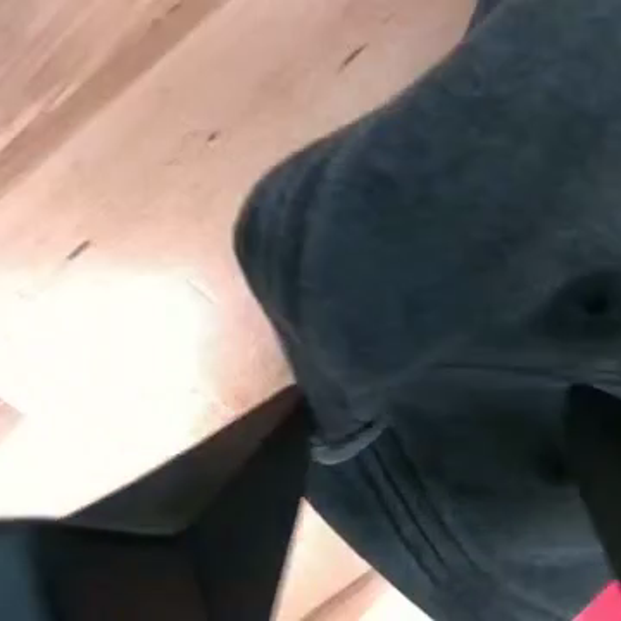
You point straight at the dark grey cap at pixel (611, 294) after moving 36 millimetres right and 19 millimetres up.
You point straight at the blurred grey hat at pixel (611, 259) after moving 35 millimetres right and 27 millimetres up.
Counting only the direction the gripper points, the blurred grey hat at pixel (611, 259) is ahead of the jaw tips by 16 millimetres.
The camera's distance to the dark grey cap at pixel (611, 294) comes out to 118 millimetres.
